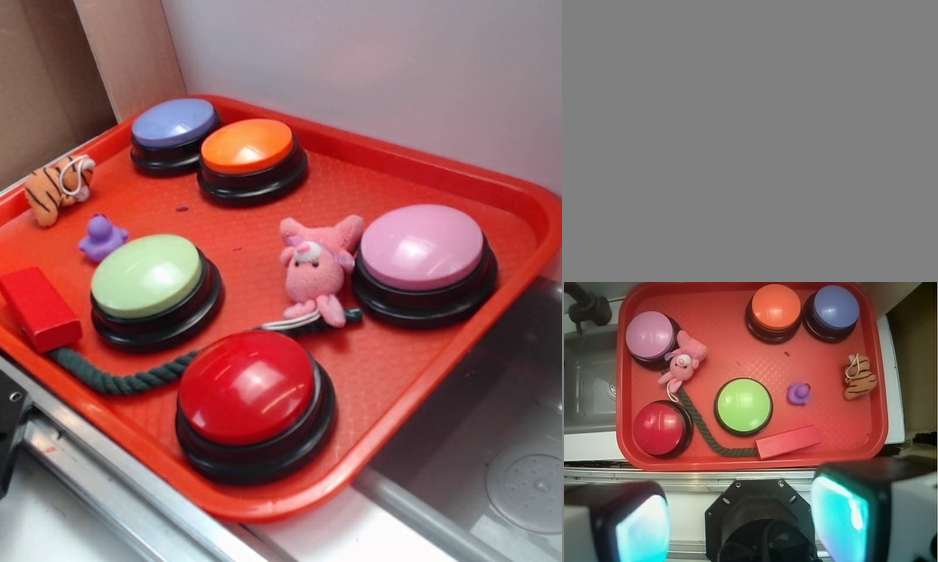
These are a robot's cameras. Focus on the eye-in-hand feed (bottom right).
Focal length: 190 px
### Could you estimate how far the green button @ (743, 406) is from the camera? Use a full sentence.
The depth at the green button @ (743, 406) is 262mm.

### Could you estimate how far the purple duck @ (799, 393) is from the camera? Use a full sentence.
The depth at the purple duck @ (799, 393) is 271mm.

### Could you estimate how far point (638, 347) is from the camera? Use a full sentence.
The depth at point (638, 347) is 268mm.

